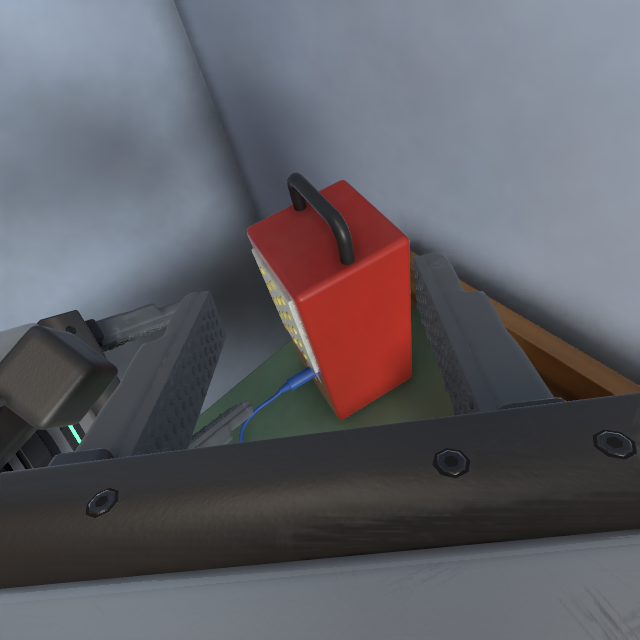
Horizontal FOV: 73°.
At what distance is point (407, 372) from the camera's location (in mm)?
430

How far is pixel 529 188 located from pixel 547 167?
2.4cm

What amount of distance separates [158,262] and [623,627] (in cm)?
78.8

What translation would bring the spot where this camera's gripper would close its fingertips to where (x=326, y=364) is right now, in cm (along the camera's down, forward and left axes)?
(4.3, 19.1, -0.7)

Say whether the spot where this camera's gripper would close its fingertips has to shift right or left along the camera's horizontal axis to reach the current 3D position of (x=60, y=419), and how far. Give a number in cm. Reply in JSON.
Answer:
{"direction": "left", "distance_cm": 7.6}

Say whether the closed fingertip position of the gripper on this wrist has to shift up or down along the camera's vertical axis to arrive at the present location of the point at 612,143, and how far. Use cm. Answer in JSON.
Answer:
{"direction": "up", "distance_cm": 9.9}

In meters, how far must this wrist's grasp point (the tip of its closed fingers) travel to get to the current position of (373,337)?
0.20

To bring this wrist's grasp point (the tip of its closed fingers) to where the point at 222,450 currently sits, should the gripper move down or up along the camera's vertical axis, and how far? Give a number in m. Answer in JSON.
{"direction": "down", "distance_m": 0.028}

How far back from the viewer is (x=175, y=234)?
0.74 metres

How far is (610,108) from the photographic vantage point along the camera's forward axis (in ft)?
0.81

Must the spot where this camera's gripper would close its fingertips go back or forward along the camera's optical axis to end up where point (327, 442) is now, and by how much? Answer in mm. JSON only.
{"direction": "back", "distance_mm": 88}

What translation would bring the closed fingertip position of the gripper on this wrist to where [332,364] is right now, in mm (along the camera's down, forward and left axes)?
(44, 196, -12)

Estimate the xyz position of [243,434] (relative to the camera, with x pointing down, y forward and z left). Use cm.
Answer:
(11.8, 44.4, 7.9)

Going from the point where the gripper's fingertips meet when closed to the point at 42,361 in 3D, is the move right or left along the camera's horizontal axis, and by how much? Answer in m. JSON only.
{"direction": "left", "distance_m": 0.080}

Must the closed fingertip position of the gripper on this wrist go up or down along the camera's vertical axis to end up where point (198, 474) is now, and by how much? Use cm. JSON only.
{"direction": "down", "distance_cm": 3.1}

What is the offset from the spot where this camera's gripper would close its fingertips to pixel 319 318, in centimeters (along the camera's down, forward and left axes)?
(0.7, 14.5, -0.2)

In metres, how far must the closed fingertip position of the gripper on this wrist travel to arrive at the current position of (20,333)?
0.14

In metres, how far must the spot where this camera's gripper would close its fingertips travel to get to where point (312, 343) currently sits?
0.17

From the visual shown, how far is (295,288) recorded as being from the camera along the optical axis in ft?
0.92

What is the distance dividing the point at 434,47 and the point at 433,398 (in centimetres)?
30.2
